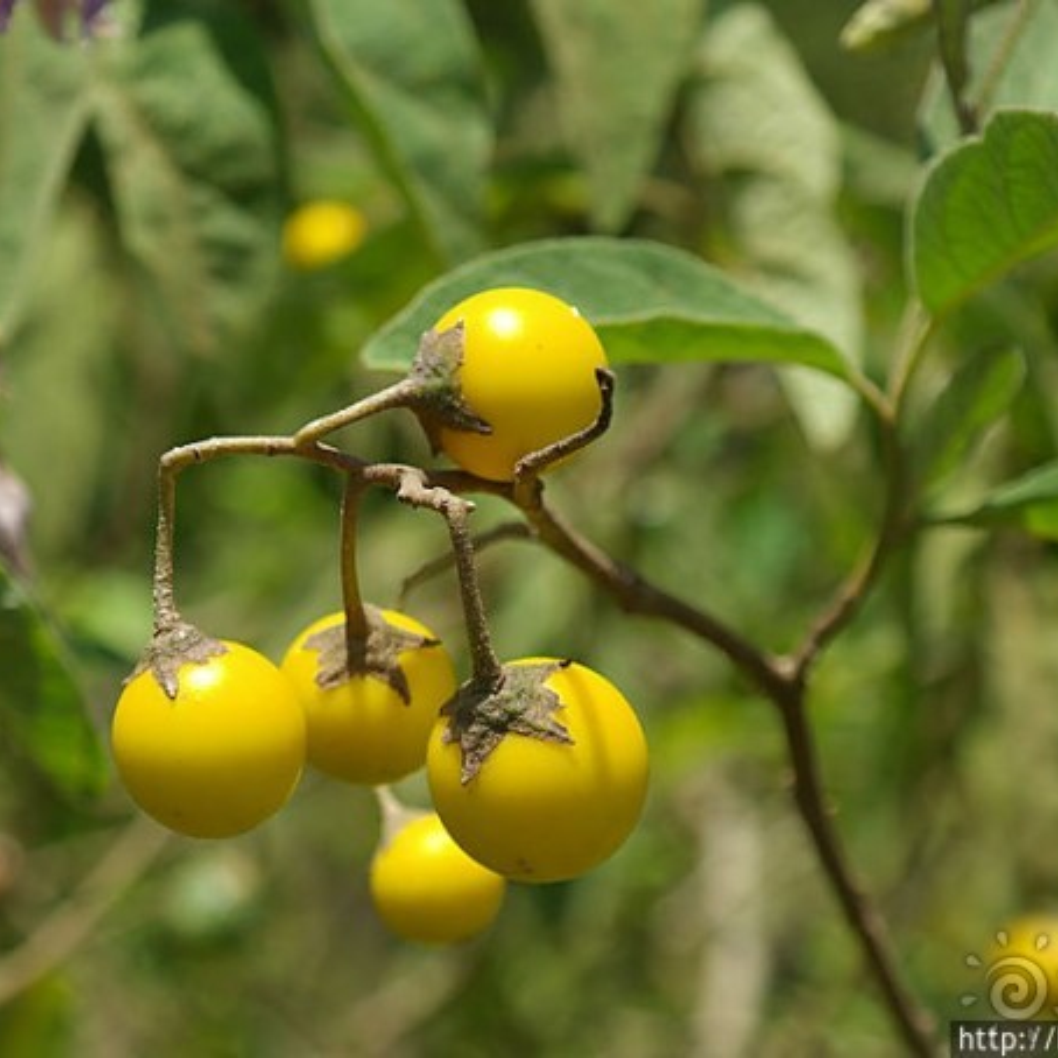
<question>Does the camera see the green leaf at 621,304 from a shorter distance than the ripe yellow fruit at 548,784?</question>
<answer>no</answer>
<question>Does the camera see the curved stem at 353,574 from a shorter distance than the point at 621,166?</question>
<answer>yes</answer>
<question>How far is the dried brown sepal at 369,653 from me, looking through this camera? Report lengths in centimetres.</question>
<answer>~19 centimetres</answer>
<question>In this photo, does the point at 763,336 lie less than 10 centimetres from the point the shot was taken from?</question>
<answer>no</answer>
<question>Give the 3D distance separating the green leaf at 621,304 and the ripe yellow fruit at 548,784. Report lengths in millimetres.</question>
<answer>~43 millimetres</answer>
